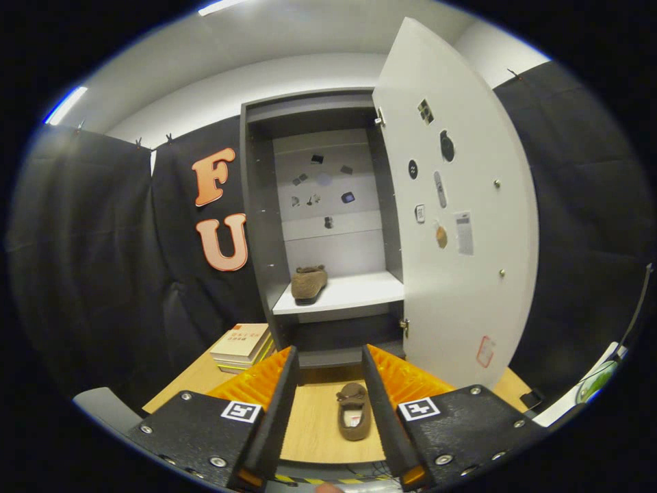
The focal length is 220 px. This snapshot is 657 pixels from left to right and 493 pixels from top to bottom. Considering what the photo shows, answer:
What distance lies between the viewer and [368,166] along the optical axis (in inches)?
28.83

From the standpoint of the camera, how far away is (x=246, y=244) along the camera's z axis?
0.928 m

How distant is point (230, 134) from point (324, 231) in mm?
751

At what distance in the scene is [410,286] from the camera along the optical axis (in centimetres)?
44.4

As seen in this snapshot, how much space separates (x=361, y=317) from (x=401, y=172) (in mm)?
572

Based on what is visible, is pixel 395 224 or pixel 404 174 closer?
pixel 404 174

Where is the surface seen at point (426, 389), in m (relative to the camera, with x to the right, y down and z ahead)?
(0.047, 0.078, 0.079)

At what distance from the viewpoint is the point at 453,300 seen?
0.275 metres

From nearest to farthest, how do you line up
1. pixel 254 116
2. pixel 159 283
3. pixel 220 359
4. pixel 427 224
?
pixel 427 224 → pixel 254 116 → pixel 220 359 → pixel 159 283

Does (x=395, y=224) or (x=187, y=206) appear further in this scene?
(x=187, y=206)

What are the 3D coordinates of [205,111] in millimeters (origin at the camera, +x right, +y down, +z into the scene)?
(-689, -884, 897)

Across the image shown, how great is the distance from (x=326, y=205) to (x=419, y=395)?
713 millimetres

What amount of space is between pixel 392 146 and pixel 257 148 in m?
0.344

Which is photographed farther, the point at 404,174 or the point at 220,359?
the point at 220,359

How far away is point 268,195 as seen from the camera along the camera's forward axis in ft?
2.010

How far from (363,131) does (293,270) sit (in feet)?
2.096

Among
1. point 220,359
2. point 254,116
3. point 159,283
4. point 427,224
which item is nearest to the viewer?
point 427,224

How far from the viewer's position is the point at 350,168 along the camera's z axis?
2.415 ft

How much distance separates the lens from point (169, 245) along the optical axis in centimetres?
92.3

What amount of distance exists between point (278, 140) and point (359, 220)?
0.452 metres

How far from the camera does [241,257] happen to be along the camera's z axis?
3.084 feet

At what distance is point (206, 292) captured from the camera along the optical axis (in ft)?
3.299

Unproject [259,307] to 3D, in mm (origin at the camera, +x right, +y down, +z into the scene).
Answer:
(-321, 322, 964)
